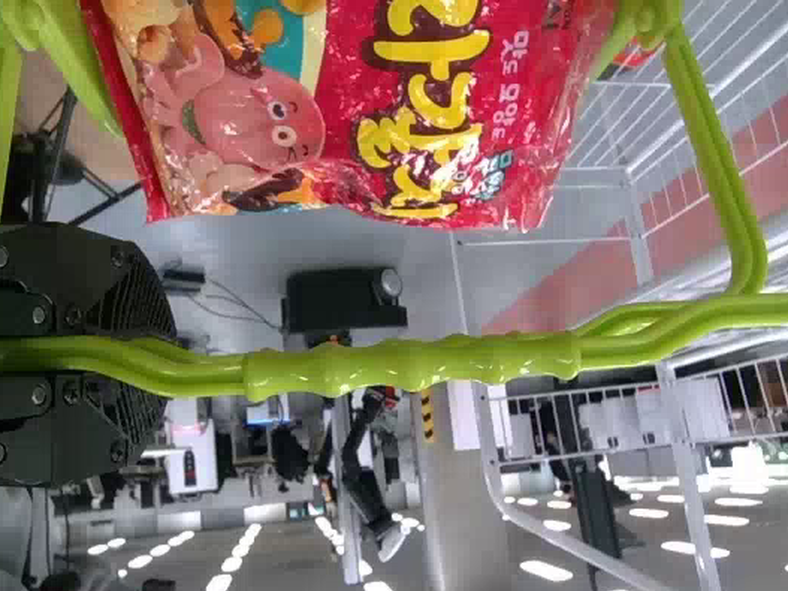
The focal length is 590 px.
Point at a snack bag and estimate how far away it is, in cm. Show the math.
Location: (425, 112)
Opposite edges: (120, 115), (574, 115)
Span in the image = 574 − 120 = 454 px
Actual span ≈ 18.3 cm
Distance = focal length × actual span ÷ span in the image = 590 × 18.3 ÷ 454 = 23.8 cm
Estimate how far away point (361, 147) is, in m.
0.246
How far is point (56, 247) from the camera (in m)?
0.149
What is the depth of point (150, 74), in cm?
21.8
